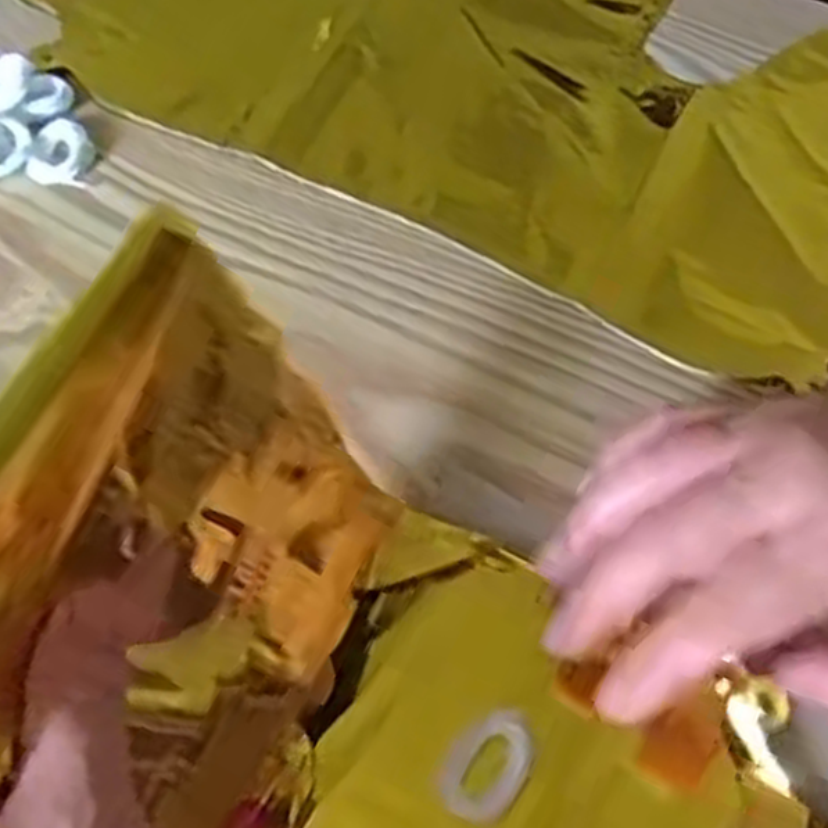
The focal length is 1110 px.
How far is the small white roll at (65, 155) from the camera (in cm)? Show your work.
Opposite edges: (27, 151), (96, 151)
Physical size ≈ 2.7 cm
Size in the image = 96 - 27 = 69 px
Distance from the camera = focal length × physical size / size in the image = 1110 × 2.7 / 69 = 43.4 cm
